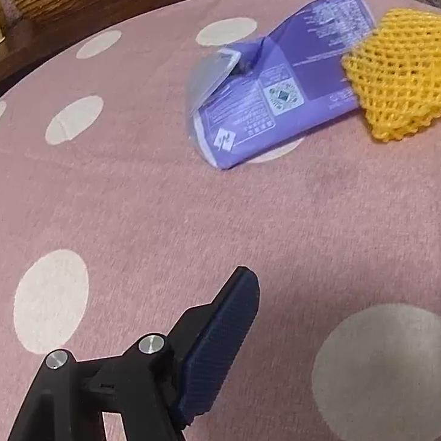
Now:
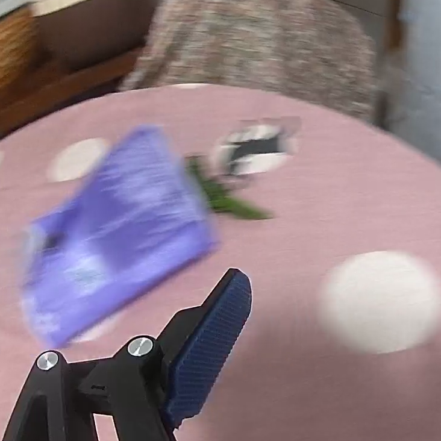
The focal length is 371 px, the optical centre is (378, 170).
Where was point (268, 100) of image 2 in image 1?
[412, 2]
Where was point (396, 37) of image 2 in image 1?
out of view
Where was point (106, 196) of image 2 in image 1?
[305, 34]
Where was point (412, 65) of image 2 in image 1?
out of view
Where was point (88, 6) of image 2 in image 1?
out of view
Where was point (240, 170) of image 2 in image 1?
hidden
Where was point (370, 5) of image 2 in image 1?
out of view
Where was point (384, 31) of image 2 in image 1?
out of view
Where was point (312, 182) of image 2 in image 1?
out of view
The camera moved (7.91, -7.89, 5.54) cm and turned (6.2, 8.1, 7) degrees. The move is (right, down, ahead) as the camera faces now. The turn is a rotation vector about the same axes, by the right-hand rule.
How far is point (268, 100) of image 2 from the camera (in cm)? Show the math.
In image 1: (412, 2)
Lens distortion: too large to triangulate
Depth ≈ 38.2 cm
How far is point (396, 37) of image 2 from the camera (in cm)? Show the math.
In image 1: out of view, so can't triangulate
Depth ≈ 101.5 cm
